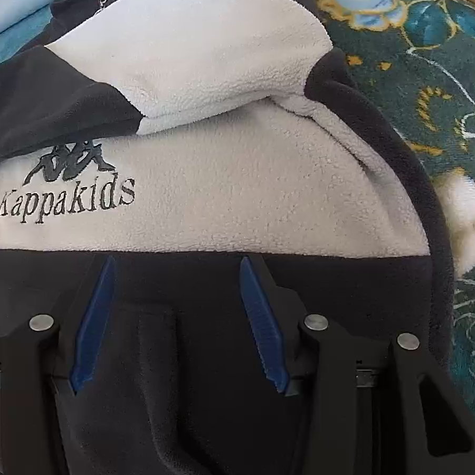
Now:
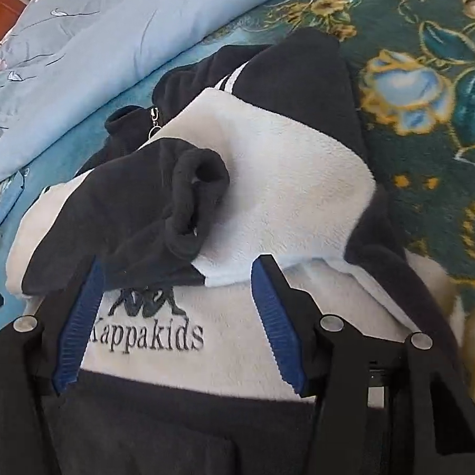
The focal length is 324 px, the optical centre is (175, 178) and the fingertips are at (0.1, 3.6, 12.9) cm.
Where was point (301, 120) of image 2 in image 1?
out of view
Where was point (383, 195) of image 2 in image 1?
[340, 53]
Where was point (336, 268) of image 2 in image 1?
[294, 111]
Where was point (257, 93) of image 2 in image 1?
out of view
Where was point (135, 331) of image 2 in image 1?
[52, 196]
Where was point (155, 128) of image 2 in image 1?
[104, 6]
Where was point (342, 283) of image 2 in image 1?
[301, 125]
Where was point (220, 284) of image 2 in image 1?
[158, 128]
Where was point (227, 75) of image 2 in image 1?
out of view
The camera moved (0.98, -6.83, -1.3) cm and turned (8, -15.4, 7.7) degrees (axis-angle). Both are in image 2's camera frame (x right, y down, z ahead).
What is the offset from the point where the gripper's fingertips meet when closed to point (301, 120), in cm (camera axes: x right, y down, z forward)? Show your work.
Same point in image 1: out of view, so can't triangulate
Depth by eye ~ 18.1 cm
Right of the camera ~ 7.5 cm
Down from the camera ~ -3.4 cm
Offset = (right, down, depth) - fingertips = (7.5, -3.4, 18.1) - (0.1, 3.6, 12.9) = (7.4, -7.0, 5.2) cm
Would closing now pinch that exact spot? no
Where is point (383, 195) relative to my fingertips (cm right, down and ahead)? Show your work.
Same point in image 1: (340, 53)
Lens distortion: too large to triangulate
Depth by eye ~ 13.8 cm
Right of the camera ~ 10.4 cm
Down from the camera ~ 0.8 cm
Offset = (right, down, depth) - fingertips = (10.4, 0.8, 13.8) - (0.1, 3.6, 12.9) = (10.3, -2.8, 0.9) cm
Would closing now pinch that exact spot? no
